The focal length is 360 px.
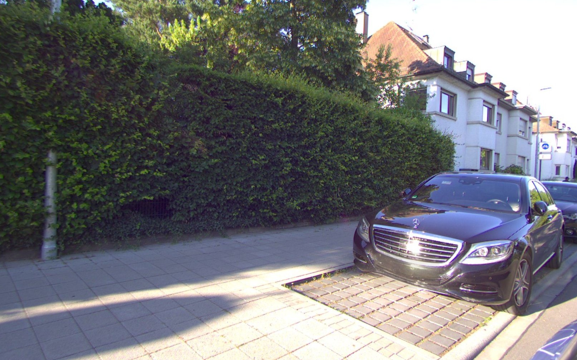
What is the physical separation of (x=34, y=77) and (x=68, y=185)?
137 centimetres

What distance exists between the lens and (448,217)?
430 centimetres

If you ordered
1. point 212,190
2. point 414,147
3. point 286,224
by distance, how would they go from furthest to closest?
point 414,147 > point 286,224 > point 212,190

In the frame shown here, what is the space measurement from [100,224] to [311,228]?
4.28 meters

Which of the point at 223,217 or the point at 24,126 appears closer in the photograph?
the point at 24,126

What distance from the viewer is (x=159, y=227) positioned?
5729 millimetres

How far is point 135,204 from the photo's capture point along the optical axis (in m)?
5.82

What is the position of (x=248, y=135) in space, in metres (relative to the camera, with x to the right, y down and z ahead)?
(-0.76, -0.80, 6.58)

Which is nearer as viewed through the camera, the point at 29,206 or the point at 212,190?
the point at 29,206

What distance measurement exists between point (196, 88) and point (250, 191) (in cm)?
211

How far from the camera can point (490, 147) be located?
2526cm

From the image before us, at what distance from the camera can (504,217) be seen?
4.31 m

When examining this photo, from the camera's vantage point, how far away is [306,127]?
745 cm

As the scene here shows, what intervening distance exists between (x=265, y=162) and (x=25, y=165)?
157 inches

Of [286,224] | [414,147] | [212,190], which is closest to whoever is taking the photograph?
[212,190]

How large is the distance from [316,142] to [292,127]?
0.83m

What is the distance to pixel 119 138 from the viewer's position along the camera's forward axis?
498cm

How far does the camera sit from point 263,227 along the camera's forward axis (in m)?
7.42

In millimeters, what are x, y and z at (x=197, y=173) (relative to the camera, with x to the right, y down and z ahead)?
(-1576, -106, 6018)

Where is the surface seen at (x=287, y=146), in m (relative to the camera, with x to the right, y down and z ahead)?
(-0.03, -0.68, 7.32)

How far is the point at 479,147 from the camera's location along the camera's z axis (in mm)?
23465

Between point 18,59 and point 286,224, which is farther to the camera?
point 286,224

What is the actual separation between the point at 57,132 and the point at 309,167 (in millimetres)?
4828
